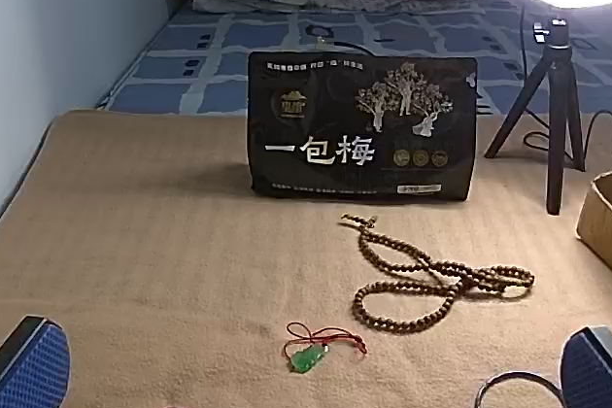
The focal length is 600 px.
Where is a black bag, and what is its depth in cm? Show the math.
Position in the image: (336, 124)
Endpoints: (248, 121), (475, 126)
Size in the image = sqrt((475 - 248)^2 + (126 - 121)^2) = 227 px
True size ≈ 23.3 cm
Depth = focal length * true size / size in the image = 600 * 23.3 / 227 = 61.6 cm
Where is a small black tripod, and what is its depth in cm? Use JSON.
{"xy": [552, 36], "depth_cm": 59.2}
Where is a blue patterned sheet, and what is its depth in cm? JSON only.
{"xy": [190, 67], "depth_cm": 102.4}
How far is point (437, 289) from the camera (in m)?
0.494
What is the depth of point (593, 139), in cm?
76.0
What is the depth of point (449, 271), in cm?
50.4
